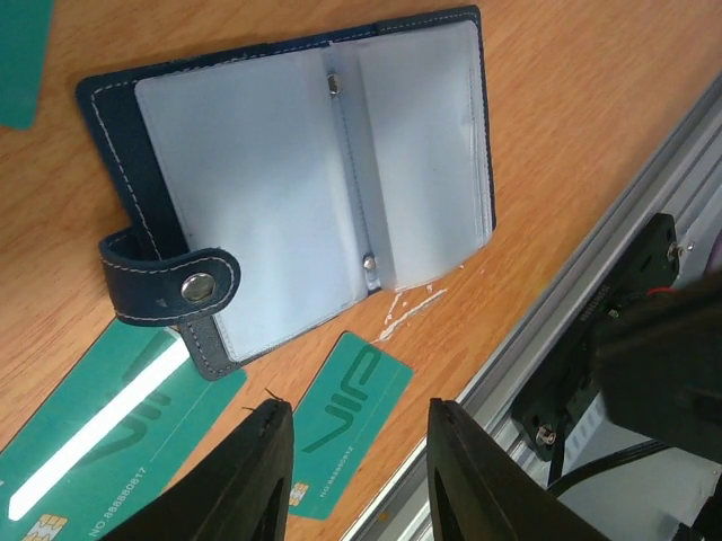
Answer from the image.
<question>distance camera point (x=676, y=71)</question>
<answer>Point (x=676, y=71) sits about 30.2 cm away.</answer>
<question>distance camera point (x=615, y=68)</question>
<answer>Point (x=615, y=68) sits about 25.9 cm away.</answer>
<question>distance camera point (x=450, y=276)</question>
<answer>Point (x=450, y=276) sits about 22.2 cm away.</answer>
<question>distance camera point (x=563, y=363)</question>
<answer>Point (x=563, y=363) sits about 28.6 cm away.</answer>
